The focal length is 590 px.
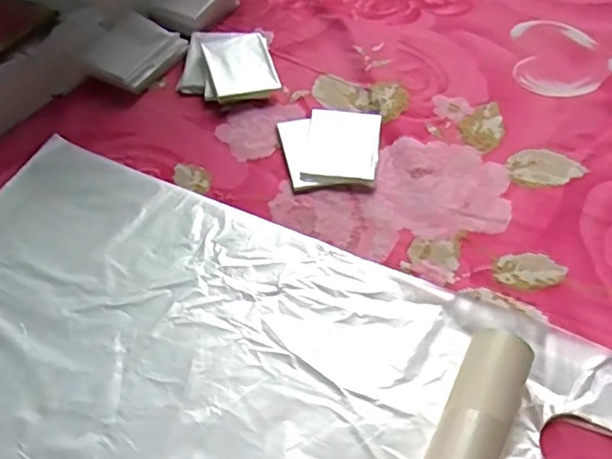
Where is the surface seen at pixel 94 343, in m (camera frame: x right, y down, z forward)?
(-0.147, 0.079, 0.409)

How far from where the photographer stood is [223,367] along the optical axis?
1.300ft

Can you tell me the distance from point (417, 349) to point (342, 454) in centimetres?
8.9

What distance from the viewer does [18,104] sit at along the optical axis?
532mm

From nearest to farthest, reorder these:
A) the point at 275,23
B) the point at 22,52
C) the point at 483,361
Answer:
the point at 483,361 < the point at 22,52 < the point at 275,23

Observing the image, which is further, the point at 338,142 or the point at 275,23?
the point at 275,23

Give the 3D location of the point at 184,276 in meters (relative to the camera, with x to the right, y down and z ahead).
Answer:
(-0.091, 0.035, 0.442)

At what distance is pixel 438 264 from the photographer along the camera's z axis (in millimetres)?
445

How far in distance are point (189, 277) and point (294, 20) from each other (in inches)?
13.46

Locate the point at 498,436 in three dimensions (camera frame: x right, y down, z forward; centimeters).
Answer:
(11.0, 11.9, 33.7)

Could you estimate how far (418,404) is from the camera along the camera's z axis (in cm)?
37.9

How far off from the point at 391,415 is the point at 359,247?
0.443 ft

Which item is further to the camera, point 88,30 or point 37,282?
point 88,30

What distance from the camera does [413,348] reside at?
1.327 ft

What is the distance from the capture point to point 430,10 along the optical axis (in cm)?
64.9

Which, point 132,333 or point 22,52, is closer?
point 132,333

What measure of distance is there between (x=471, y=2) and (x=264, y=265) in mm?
415

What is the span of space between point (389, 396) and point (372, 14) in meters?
0.432

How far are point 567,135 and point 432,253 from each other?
18.6 centimetres

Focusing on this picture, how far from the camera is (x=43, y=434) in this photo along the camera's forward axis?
37.2 cm

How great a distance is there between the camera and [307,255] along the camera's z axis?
449mm

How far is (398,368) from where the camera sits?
1.299 feet

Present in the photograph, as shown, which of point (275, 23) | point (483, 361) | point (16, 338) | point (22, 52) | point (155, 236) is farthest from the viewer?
point (275, 23)
